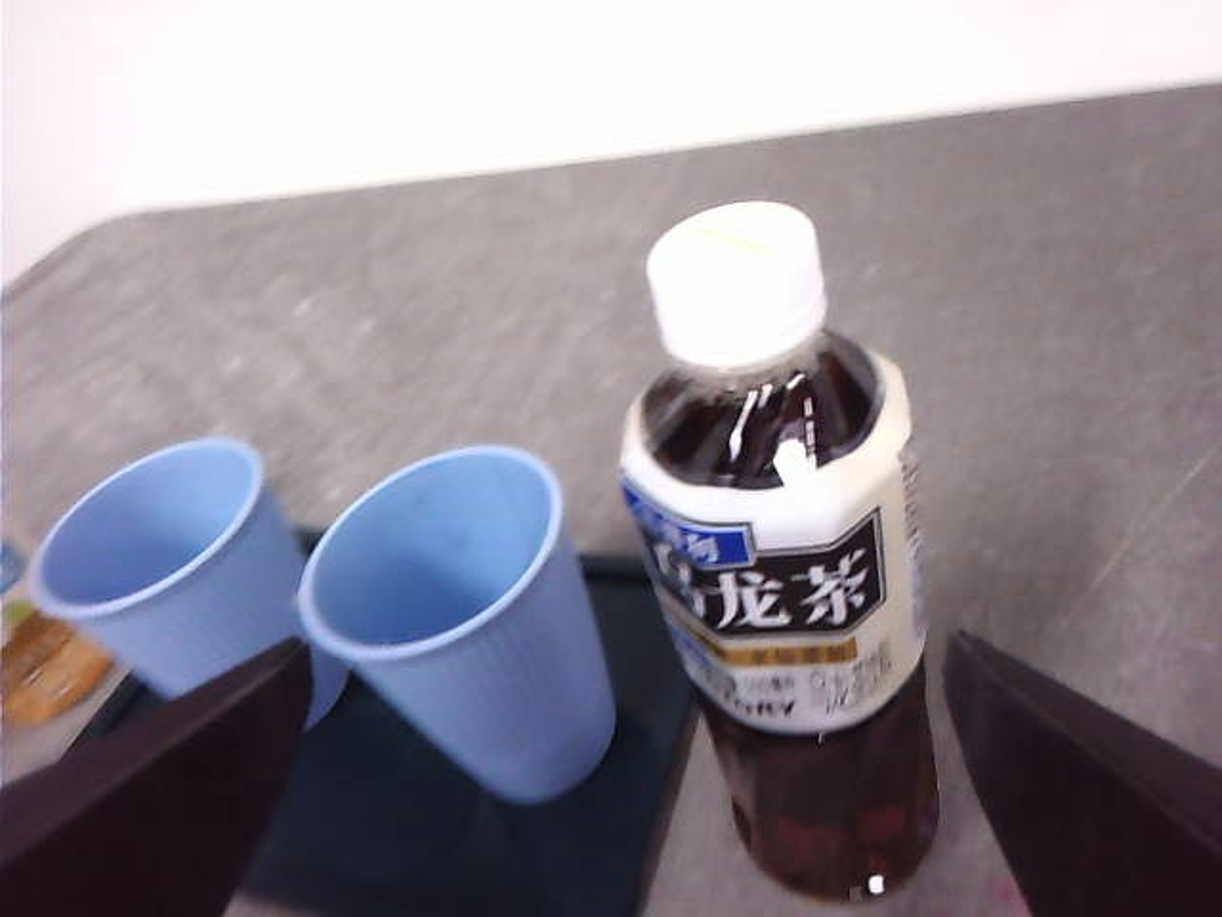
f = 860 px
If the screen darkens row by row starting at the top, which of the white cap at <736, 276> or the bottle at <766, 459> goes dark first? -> the white cap
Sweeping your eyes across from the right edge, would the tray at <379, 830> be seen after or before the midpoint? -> after
